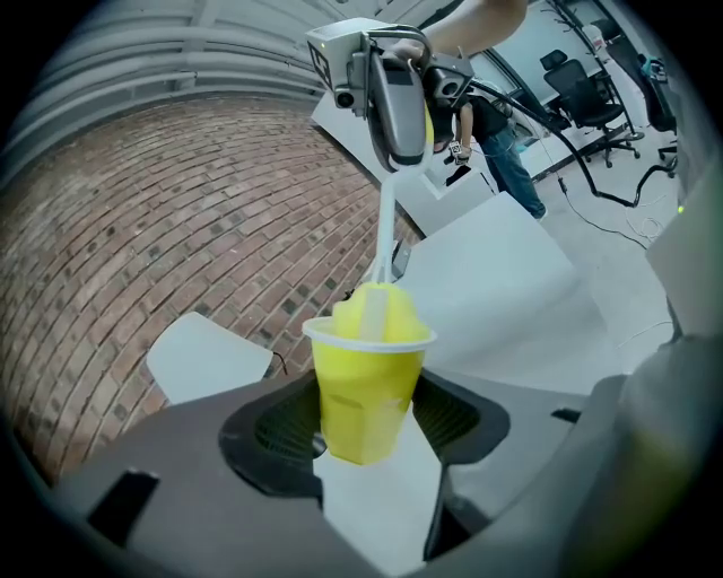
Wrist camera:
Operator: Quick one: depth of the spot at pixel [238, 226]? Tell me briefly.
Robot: Looks like 0.493 metres.
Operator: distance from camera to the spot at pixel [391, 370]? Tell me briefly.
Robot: Close to 0.062 metres.
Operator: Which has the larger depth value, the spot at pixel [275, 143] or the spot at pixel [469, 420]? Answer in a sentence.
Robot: I'd go with the spot at pixel [275, 143].
